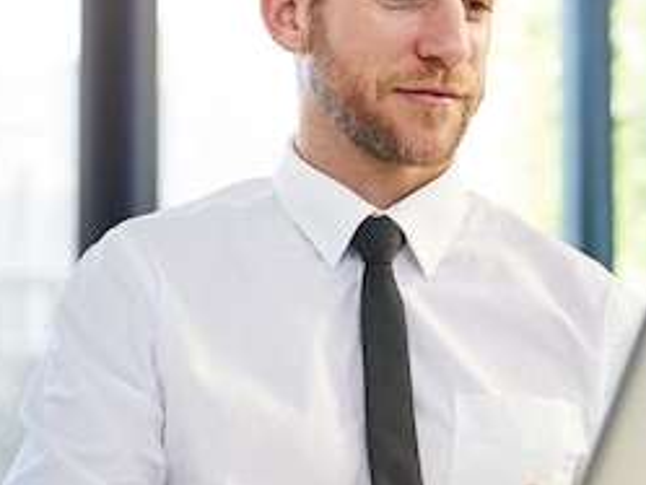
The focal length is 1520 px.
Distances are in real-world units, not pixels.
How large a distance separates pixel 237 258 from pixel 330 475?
0.80 feet

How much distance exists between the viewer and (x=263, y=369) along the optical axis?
4.54 ft

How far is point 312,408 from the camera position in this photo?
1.37 metres

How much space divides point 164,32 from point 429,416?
3114 mm

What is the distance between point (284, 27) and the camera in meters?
1.64

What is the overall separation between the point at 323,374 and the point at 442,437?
126 millimetres

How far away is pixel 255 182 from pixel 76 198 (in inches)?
112

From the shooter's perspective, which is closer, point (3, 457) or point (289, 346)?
point (289, 346)

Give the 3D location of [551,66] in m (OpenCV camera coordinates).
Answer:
(0.68, -0.52, 4.53)

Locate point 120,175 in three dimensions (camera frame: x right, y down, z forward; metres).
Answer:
(-0.58, -0.19, 4.39)

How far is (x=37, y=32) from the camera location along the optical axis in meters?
4.30

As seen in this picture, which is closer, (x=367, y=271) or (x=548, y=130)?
(x=367, y=271)

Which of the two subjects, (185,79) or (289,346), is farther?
(185,79)

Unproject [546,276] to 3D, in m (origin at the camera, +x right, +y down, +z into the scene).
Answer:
(0.22, 0.03, 1.51)

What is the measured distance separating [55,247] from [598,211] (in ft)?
5.20

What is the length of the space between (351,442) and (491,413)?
0.46 ft

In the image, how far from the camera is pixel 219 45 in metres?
4.33

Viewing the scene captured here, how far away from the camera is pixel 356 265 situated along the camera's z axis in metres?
1.47

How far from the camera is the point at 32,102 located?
14.0 ft

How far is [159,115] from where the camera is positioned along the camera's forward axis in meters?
4.36

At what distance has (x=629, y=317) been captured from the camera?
1.51 m
